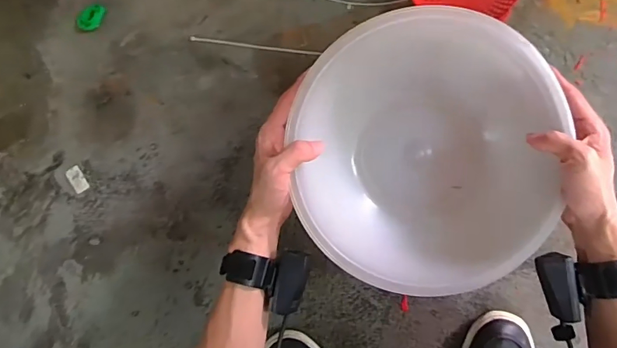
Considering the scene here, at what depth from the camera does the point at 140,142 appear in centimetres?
68.1

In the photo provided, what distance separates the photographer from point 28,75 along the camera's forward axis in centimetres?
71.1

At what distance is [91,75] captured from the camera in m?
0.684

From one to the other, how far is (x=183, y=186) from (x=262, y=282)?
0.256 m

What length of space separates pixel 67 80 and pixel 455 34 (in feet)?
1.891

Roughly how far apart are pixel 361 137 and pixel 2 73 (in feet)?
1.916

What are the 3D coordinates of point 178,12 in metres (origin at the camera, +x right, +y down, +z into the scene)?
(-0.191, -0.238, 0.661)

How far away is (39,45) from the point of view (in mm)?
704

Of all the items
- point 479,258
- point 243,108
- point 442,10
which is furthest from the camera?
point 243,108

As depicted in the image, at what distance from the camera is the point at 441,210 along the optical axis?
1.805ft

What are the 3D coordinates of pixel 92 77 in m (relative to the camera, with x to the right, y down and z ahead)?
(-0.326, -0.146, 0.684)

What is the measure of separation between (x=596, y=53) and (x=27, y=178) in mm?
872

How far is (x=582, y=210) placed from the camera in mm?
414

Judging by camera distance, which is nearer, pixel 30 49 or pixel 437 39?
pixel 437 39

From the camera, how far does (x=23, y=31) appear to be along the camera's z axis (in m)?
0.706

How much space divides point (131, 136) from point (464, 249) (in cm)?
51.6

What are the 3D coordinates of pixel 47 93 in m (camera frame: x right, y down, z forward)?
(-0.402, -0.124, 0.701)

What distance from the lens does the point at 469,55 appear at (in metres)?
0.468

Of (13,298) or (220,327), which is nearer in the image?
(220,327)

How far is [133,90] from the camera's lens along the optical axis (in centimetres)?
67.5

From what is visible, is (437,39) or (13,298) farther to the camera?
(13,298)

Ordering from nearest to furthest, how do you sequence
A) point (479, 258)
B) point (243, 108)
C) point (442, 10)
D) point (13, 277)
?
point (442, 10) < point (479, 258) < point (243, 108) < point (13, 277)

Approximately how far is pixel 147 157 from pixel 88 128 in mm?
106
